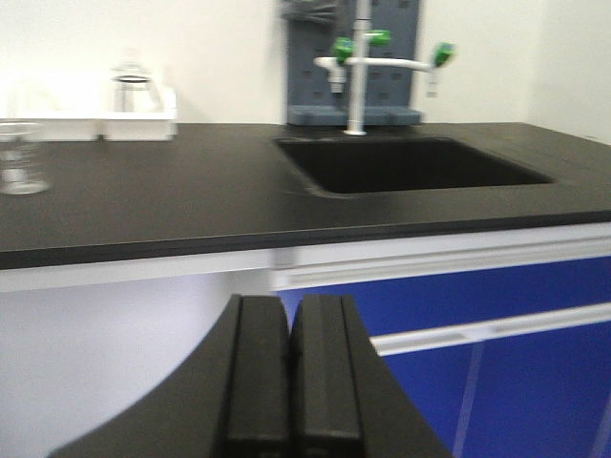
Looking at this photo, what's the depth of the surface at <422, 143>?
A: 0.620 metres B: 0.319 metres C: 0.165 metres D: 1.204 metres
D

Looking at this photo, what's the depth of the flask near <135, 86>?
A: 0.729 metres B: 1.106 metres
B

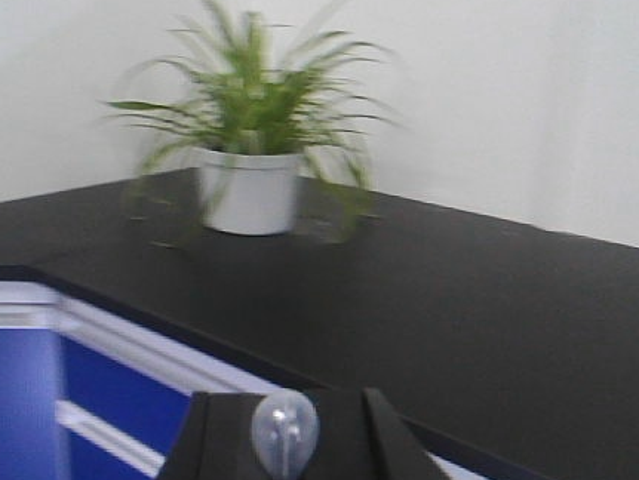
Looking at this photo, what's the depth of the black benchtop near <521, 335>?
A: 0.840 metres B: 0.425 metres
A

Looking at this photo, what's the depth of the surface at <122, 171>?
A: 0.850 metres B: 1.388 metres
B

